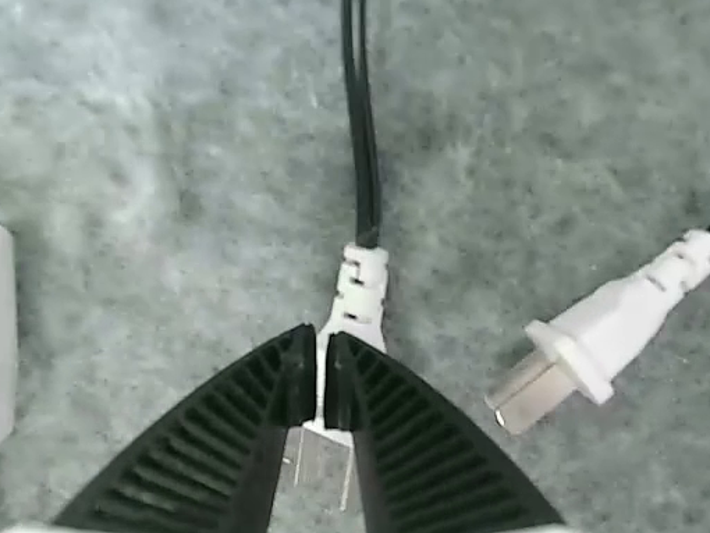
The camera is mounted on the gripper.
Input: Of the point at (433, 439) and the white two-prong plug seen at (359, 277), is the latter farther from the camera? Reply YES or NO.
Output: YES
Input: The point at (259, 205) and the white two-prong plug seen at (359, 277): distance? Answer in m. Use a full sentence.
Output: The Euclidean distance from the point at (259, 205) to the white two-prong plug seen at (359, 277) measures 0.025 meters.
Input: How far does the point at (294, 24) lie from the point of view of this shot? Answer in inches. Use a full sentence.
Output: Looking through the camera, the point at (294, 24) is about 4.6 inches away.
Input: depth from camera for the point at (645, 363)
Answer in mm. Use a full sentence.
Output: The point at (645, 363) is at a depth of 137 millimeters.
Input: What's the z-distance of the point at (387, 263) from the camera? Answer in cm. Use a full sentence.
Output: The z-distance from the camera to the point at (387, 263) is 13.1 centimeters.
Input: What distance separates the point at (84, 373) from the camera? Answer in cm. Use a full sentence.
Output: From the lens, the point at (84, 373) is about 14.1 centimeters away.
